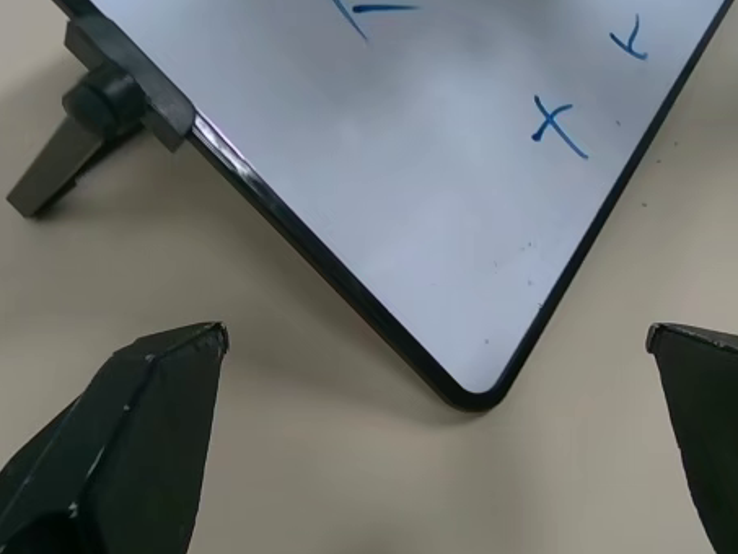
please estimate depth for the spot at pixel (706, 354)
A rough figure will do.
approx. 0.09 m

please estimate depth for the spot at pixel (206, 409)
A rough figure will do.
approx. 0.09 m

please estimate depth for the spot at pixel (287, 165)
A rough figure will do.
approx. 0.13 m

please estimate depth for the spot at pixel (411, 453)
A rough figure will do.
approx. 0.15 m

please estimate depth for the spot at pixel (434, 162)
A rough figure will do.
approx. 0.15 m

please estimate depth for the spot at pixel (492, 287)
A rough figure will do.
approx. 0.15 m

